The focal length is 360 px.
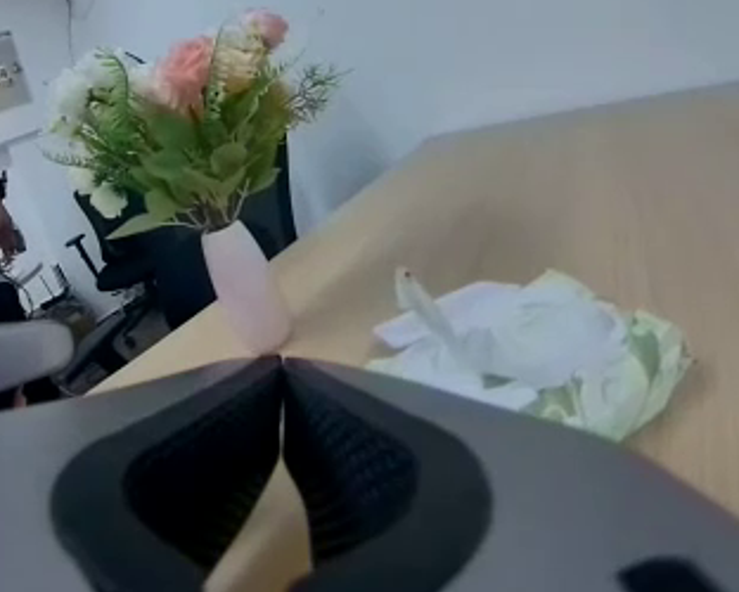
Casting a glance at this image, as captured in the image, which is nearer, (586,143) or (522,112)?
(586,143)

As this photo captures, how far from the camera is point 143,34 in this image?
1.25m

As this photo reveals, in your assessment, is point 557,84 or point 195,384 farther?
point 557,84

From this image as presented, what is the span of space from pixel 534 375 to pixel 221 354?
0.986 ft

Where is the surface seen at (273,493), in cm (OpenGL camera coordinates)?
(-5.5, -12.8, -22.2)

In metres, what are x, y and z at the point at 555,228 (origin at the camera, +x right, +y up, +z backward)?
(0.199, 0.062, -0.369)

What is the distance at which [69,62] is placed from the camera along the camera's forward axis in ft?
5.26

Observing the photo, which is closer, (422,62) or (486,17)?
(486,17)

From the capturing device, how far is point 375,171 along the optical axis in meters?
1.13

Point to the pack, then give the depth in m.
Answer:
(593, 377), 0.154 m

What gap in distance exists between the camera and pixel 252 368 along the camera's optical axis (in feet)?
0.35

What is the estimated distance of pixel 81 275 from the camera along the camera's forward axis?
6.765 ft

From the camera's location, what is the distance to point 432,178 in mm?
622

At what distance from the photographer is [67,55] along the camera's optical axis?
1.57m

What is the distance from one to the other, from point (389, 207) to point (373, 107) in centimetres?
59.4

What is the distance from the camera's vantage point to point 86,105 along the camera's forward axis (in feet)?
0.60

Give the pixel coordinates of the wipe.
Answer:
[486, 323]

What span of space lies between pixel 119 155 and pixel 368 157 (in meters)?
0.97

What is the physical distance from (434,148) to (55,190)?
99.19 inches
